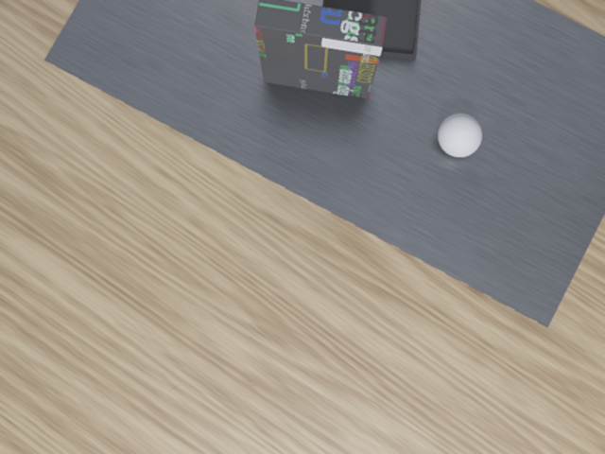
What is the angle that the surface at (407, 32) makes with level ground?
roughly 0 degrees
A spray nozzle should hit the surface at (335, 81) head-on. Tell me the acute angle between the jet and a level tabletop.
roughly 0 degrees
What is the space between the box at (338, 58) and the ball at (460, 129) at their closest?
roughly 7 cm
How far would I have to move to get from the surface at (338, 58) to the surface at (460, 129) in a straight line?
roughly 14 cm
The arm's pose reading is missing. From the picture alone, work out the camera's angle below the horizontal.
roughly 83 degrees
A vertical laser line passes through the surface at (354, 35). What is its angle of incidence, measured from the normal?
roughly 1 degree
